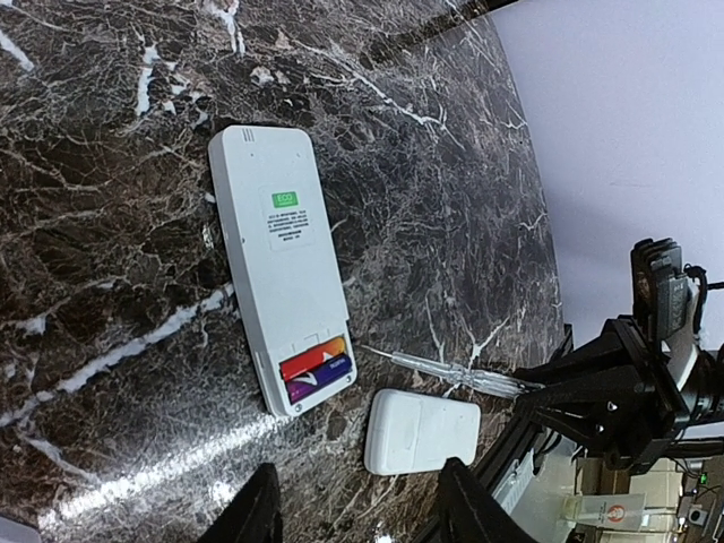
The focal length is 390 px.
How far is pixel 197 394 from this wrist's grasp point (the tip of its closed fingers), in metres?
0.09

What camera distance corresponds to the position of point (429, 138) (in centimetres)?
32.9

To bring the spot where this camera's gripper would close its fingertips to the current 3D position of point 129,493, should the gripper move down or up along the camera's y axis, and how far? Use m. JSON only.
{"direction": "down", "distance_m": 0.033}

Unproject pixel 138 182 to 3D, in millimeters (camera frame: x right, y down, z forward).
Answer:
(-88, -37, 140)

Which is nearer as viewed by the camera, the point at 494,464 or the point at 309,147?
the point at 309,147

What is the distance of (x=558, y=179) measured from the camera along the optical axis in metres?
0.69

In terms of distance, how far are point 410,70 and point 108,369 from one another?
0.33 m

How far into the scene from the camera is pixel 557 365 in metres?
0.22

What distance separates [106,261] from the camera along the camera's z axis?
0.13m

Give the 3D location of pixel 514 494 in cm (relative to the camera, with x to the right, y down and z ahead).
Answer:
(20.1, 27.5, 39.9)

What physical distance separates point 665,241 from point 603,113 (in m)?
0.62

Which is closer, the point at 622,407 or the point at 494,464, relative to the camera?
the point at 622,407

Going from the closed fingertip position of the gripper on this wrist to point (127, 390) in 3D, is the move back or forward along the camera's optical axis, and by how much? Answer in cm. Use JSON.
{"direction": "forward", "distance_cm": 3.5}

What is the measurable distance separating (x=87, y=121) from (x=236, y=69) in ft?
0.29

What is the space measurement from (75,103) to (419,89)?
0.957 feet

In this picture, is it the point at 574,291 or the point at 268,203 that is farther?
the point at 574,291

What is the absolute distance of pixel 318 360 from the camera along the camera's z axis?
7.30 inches

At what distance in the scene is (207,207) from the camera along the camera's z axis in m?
0.17

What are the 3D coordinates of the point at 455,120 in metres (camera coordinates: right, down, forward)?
(0.109, -0.161, 0.381)

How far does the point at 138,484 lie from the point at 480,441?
31.2cm

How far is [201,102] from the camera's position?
16.5 cm

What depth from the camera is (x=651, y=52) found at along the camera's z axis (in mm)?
511

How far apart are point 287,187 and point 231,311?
0.207ft

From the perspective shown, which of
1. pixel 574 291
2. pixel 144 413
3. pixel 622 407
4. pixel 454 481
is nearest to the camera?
pixel 454 481

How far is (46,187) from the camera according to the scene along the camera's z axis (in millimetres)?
111

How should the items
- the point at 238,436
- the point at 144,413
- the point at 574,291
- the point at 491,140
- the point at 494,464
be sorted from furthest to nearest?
the point at 574,291 → the point at 491,140 → the point at 494,464 → the point at 238,436 → the point at 144,413

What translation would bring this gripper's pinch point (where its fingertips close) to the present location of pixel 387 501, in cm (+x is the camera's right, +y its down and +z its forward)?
(2.1, 10.1, 13.9)
